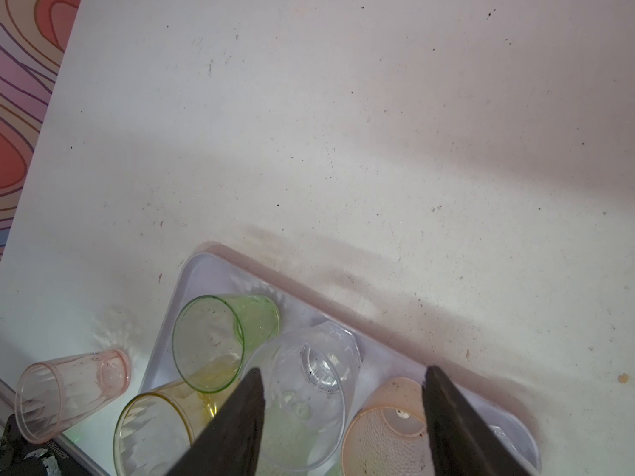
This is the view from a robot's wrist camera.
1. camera to the tray distance pls
Answer in centimetres. Digits only.
33.7
2. How wide does the pink translucent tumbler measure? Answer in centimetres. Digits only.
7.1
3. How far does the tray at column 209, row 275 sit from the pink translucent tumbler at column 65, row 388? Answer in centimetres. Digits only.
17.8
4. What distance separates the pink translucent tumbler from the camera? Answer in centimetres. Digits only.
30.3
